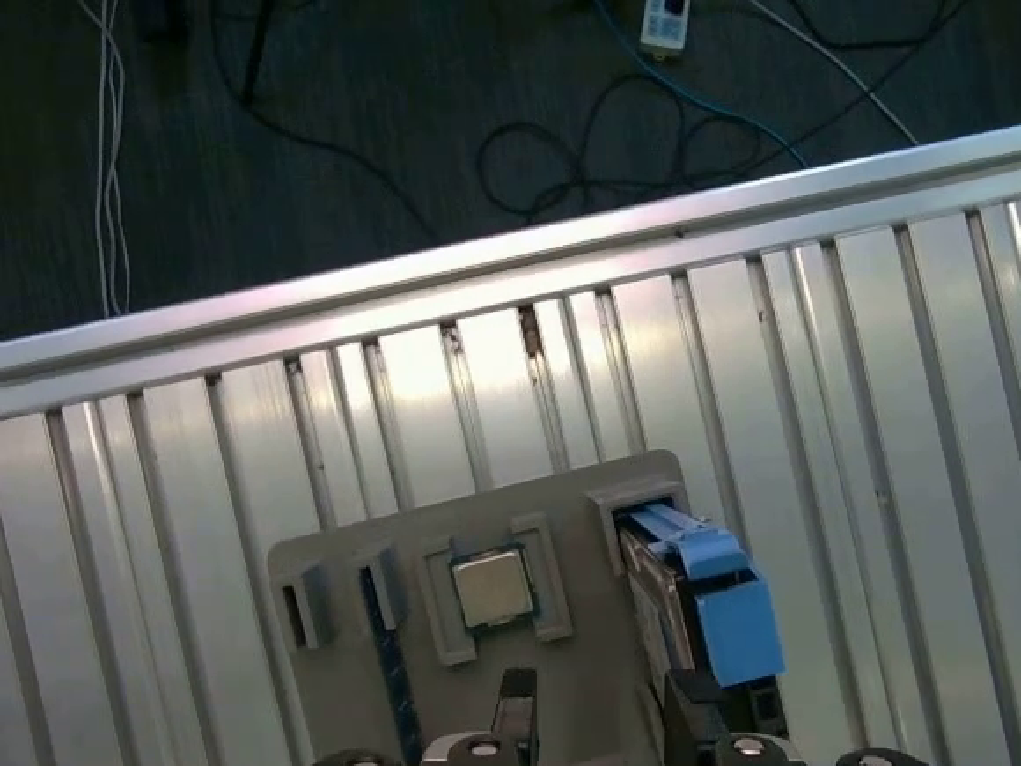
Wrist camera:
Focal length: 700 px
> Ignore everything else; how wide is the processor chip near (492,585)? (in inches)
about 1.4 in
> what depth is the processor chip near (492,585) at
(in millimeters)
about 327 mm
